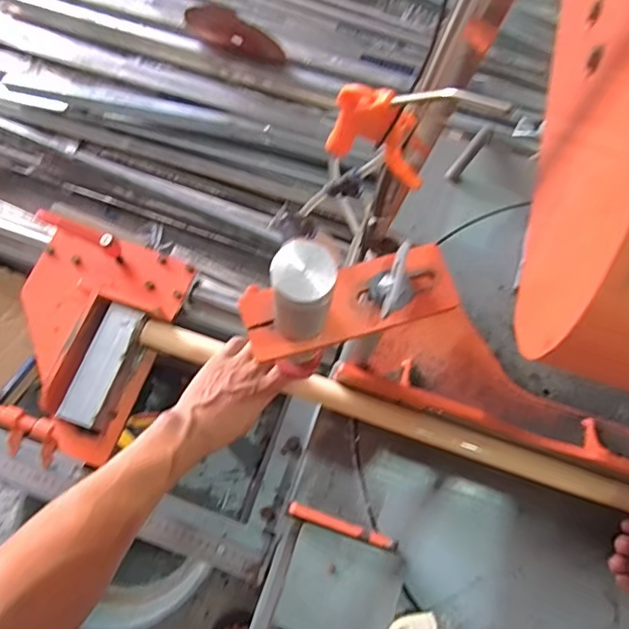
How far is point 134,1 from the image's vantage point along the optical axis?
151.4 centimetres

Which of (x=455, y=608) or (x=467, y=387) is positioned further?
(x=467, y=387)

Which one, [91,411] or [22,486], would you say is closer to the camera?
[91,411]

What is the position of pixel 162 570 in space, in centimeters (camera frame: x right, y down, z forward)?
(-33.1, 55.6, 117.9)

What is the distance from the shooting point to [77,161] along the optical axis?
1434 mm

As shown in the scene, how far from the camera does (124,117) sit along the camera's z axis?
144.4 centimetres

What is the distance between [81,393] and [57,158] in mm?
1128

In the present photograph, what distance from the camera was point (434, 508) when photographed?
56.5 centimetres

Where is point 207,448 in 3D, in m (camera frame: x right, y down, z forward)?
(-0.099, 0.124, 0.501)

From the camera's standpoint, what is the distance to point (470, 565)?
0.550m

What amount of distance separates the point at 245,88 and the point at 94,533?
1.312 m

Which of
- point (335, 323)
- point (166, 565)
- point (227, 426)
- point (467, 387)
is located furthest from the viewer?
point (166, 565)

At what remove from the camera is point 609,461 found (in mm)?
525

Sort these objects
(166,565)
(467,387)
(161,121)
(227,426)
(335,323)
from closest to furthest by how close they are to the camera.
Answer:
(335,323), (227,426), (467,387), (166,565), (161,121)

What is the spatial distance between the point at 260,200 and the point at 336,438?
921 millimetres

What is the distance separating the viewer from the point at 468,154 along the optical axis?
2.221 feet

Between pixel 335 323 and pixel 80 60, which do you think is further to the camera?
pixel 80 60

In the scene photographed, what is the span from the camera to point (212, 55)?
56.18 inches

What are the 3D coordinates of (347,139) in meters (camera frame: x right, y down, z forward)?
(0.027, -0.147, 0.450)

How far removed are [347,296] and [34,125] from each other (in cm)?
145.5

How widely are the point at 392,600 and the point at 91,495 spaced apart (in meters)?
0.286

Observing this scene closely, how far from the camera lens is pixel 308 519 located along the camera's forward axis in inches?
19.91

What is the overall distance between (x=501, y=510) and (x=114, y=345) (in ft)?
1.427
